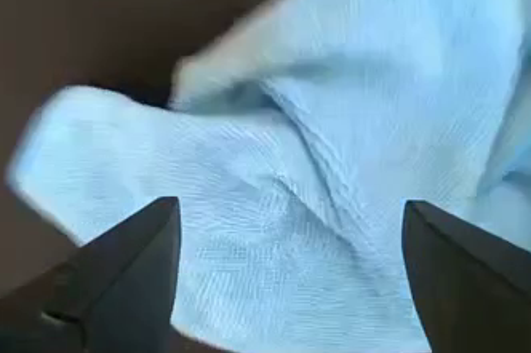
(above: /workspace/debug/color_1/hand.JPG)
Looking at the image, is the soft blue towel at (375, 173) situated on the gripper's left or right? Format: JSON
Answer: {"result": "right"}
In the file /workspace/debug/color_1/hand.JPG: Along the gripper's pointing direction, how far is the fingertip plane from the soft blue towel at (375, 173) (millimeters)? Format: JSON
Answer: {"result_mm": 69}
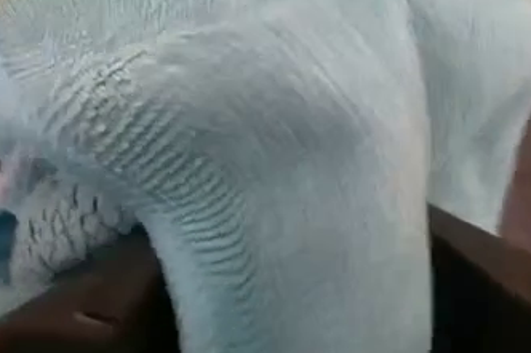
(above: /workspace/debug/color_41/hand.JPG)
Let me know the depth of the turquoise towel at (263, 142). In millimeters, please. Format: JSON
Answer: {"result_mm": 77}
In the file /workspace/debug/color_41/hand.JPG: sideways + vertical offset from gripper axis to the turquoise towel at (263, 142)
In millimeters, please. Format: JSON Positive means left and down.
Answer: {"left_mm": 8, "down_mm": -27}
